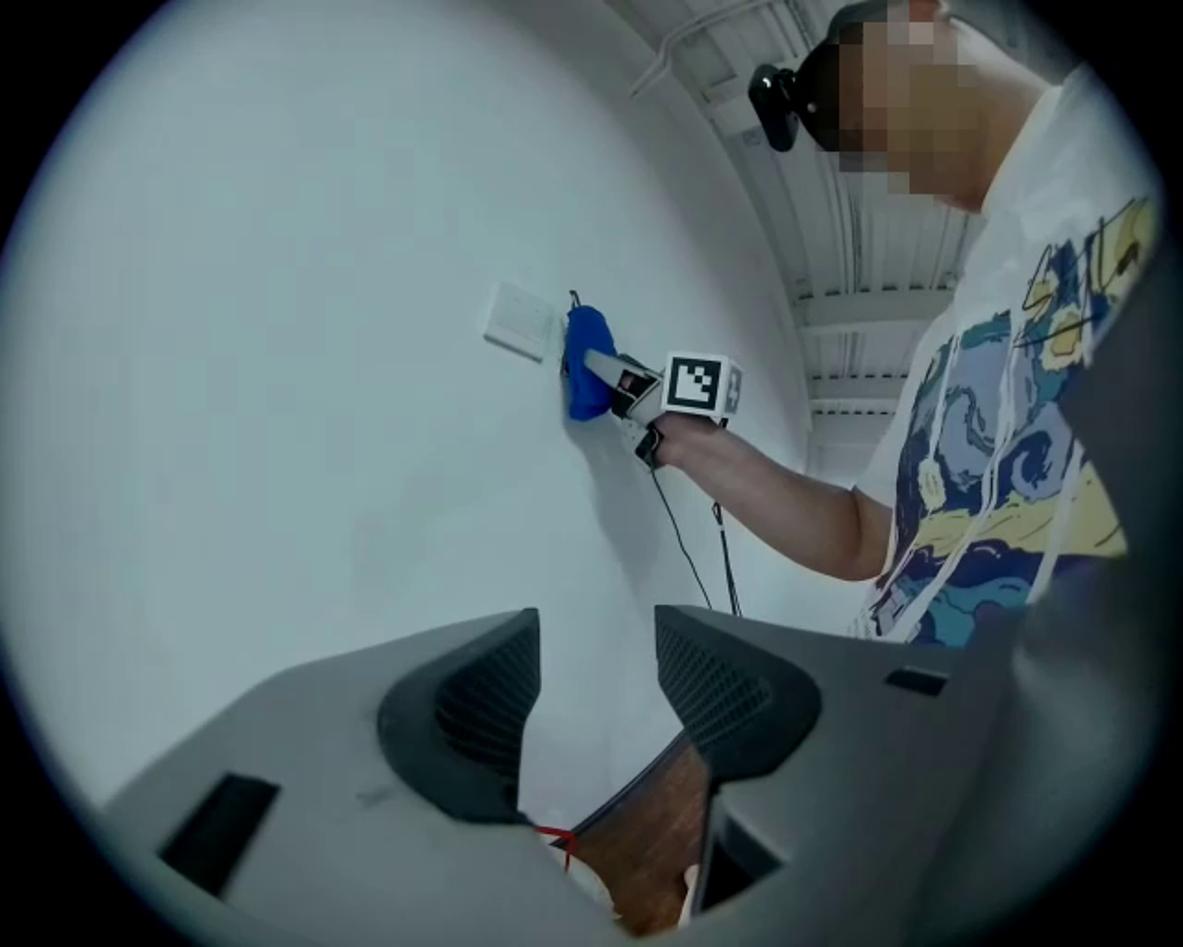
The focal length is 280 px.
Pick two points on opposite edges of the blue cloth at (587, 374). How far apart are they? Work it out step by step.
Physical size ≈ 15.7 cm
Endpoints: (583, 421), (593, 310)
Size in pixels = sqrt((593 - 583)^2 + (421 - 310)^2) = 111 px
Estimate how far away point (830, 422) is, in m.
4.48
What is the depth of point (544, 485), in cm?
37.6
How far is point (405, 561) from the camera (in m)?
0.25
